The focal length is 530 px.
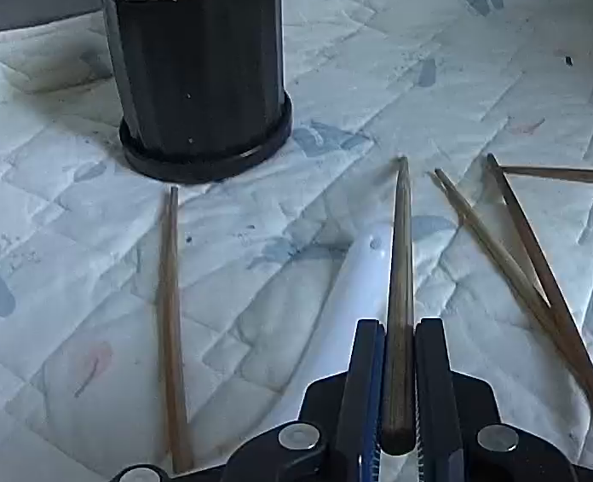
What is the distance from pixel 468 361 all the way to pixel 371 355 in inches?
4.34

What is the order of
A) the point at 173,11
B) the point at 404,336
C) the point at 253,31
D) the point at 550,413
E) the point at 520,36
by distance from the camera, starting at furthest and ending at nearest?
the point at 520,36
the point at 253,31
the point at 173,11
the point at 550,413
the point at 404,336

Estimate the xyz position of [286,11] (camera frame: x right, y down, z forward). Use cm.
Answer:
(-1.4, -19.3, 41.7)

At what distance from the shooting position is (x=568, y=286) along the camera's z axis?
0.726 ft

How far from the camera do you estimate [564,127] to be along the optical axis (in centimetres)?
31.5

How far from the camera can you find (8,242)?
26.8cm

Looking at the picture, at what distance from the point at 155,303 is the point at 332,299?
81mm

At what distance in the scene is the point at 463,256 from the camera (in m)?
0.24

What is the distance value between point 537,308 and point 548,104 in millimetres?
193

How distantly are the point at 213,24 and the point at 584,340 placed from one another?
0.23 metres

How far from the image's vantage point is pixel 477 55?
0.39m

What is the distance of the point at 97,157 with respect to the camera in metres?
0.32

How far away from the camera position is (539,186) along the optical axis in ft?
0.90

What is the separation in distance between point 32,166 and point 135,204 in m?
0.10

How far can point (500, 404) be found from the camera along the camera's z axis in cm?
18.3

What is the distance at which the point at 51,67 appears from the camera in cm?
38.2

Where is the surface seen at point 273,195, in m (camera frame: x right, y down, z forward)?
(-0.012, -0.024, 0.284)

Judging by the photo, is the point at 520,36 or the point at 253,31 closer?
the point at 253,31

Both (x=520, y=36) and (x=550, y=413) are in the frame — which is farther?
(x=520, y=36)

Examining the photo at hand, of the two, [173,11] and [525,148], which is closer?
[173,11]

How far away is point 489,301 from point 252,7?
18.3 centimetres

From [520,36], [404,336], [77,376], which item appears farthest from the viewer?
[520,36]

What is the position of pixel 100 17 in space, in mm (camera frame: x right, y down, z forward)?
(-167, -174, 380)
